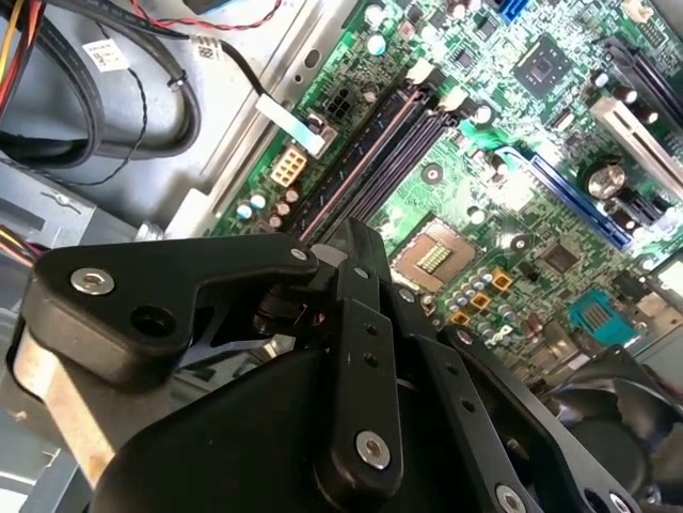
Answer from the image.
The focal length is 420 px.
What's the z-distance of the spot at (243, 87) from the camera? No need to be exact.

About 219 mm.

Compared with the spot at (27, 193), is the spot at (322, 340) farther from the camera?

No.

What's the distance to the spot at (174, 112) from the camera position? No need to be exact.

About 223 mm.

I'd like to know which is nearer the camera: the spot at (519, 364) or the spot at (88, 431).

The spot at (88, 431).

I need the actual distance from the spot at (322, 340) to the spot at (88, 431), not the on-screen one. No need to be exact.

About 49 mm.

Depth reading at the spot at (156, 416)? No need to be exact.

About 65 mm.

Find the distance between the spot at (156, 416) and the spot at (243, 87). No need to be exact.

About 192 mm.

